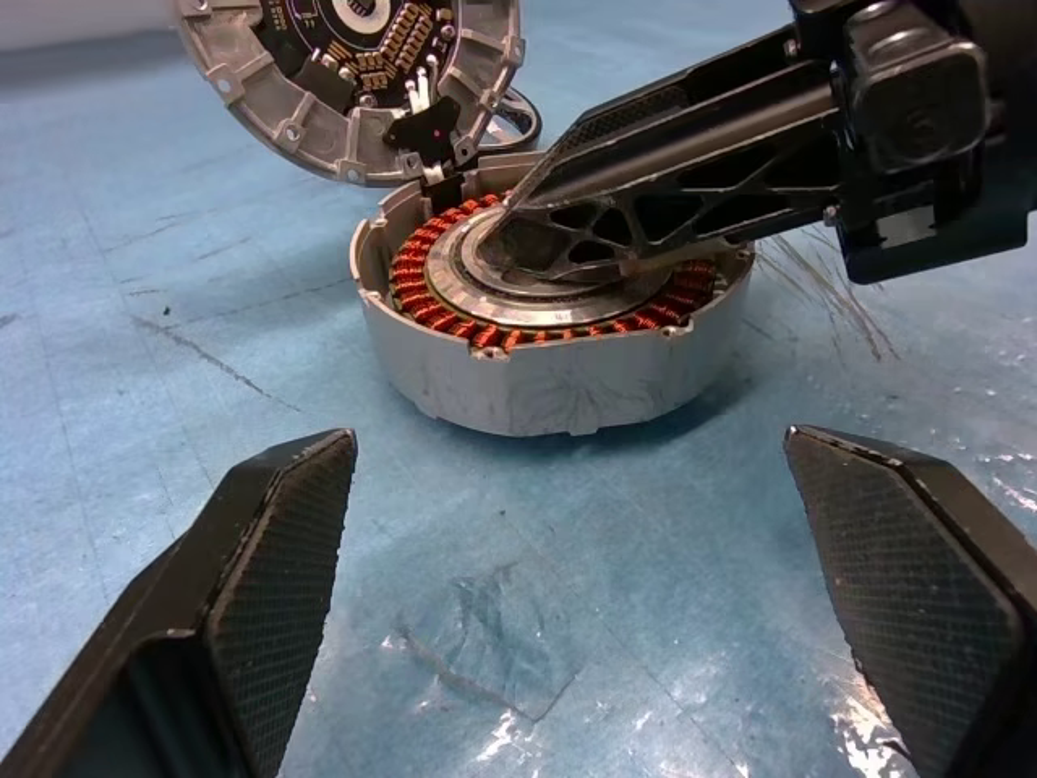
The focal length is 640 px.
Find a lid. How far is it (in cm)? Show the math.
Location: (318, 76)
Edge pixels: (219, 93), (504, 93)
Apparent size = 504 - 219 = 285 px
Actual size: about 7.8 cm
Depth = focal length * actual size / apparent size = 640 * 7.8 / 285 = 17.5 cm
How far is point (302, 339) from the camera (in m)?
0.18
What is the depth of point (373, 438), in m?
0.15
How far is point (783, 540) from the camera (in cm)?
12.3
